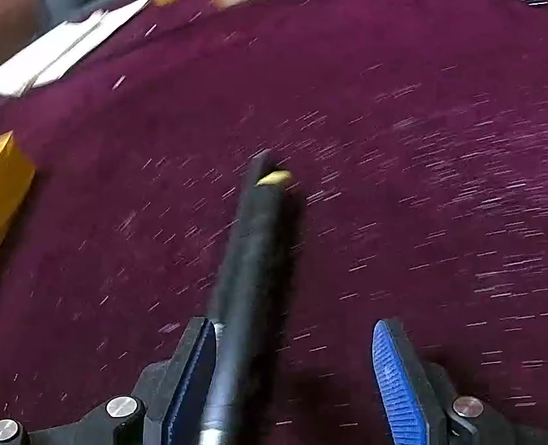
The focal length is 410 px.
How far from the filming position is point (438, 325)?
5.40 inches

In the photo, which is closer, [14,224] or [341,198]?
[341,198]

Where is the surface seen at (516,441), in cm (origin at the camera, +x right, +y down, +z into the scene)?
(5.0, 4.5, 6.5)

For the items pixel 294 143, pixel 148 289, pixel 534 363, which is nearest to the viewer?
pixel 534 363

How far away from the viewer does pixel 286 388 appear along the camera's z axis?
0.458 ft

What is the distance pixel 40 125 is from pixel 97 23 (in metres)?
0.284

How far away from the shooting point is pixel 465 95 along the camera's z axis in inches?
8.29

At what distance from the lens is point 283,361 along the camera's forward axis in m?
0.147

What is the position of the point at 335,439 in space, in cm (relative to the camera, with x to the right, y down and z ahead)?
(2.0, 7.3, 12.3)

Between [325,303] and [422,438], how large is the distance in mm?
90

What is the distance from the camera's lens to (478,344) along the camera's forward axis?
5.01 inches

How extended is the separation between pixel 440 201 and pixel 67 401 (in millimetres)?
194

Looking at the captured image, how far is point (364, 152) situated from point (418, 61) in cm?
9.4

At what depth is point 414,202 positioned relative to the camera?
0.575ft

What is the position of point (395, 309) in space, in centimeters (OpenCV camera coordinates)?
(4.5, 3.2, 14.7)

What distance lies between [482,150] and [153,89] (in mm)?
265

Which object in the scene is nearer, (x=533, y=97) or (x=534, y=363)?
(x=534, y=363)

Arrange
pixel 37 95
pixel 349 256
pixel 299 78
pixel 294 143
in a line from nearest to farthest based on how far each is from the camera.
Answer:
1. pixel 349 256
2. pixel 294 143
3. pixel 299 78
4. pixel 37 95

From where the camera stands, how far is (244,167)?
0.736 feet

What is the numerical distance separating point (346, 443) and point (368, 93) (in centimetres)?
19.3

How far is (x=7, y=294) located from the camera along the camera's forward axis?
0.729 ft

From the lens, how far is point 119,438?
6.8 centimetres

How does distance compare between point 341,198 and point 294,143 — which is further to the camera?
point 294,143
